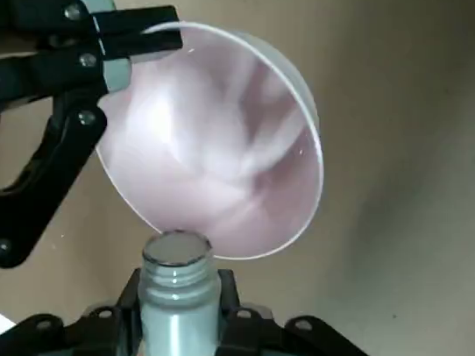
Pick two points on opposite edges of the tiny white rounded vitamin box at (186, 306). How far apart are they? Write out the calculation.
True size ~ 2.9 cm
Opposite edges: (140, 306), (219, 306)
Size in pixels = 219 - 140 = 79 px
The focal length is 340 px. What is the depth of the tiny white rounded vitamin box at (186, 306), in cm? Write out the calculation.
Distance = focal length * true size / size in pixels = 340 * 2.9 / 79 = 12.5 cm
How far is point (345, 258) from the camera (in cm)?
34.8
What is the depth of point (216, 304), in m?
0.12
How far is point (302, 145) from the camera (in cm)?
16.9
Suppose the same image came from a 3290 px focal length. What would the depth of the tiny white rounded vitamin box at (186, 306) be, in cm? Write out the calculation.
Distance = focal length * true size / size in pixels = 3290 * 2.9 / 79 = 120.8 cm
